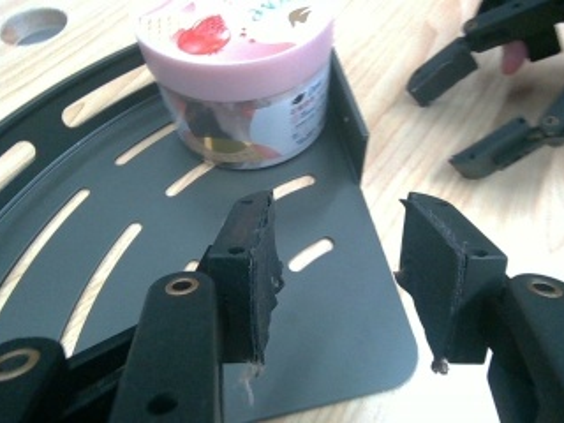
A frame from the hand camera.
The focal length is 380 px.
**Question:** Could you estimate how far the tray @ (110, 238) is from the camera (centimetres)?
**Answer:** About 19.9 cm.

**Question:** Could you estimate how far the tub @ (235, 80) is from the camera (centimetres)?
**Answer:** About 16.4 cm.

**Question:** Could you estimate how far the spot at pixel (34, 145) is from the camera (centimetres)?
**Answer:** About 21.1 cm.

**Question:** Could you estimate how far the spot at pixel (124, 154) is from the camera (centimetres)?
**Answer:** About 23.1 cm.

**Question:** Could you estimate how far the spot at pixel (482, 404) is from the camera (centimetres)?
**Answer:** About 14.8 cm.

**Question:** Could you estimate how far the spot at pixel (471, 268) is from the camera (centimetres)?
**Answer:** About 7.1 cm.

